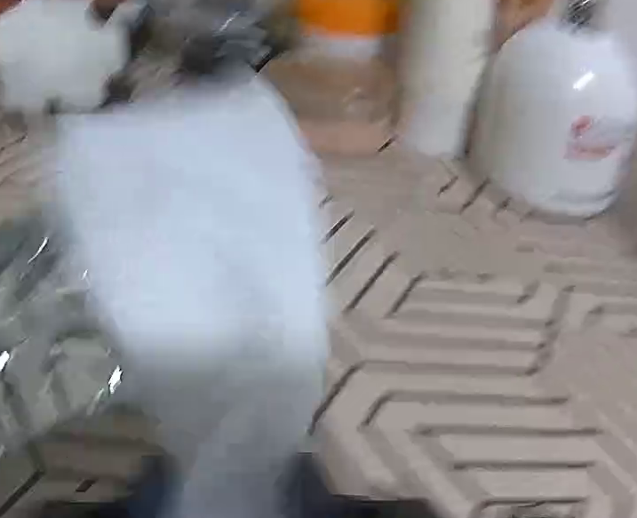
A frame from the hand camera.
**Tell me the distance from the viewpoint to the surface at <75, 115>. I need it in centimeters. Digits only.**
33.0

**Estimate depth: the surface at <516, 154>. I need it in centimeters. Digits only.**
28.5

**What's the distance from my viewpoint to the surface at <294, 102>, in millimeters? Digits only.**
313

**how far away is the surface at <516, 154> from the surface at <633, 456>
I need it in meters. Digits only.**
0.146

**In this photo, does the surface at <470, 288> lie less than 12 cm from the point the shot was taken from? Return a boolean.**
False

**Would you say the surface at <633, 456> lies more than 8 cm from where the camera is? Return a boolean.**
True

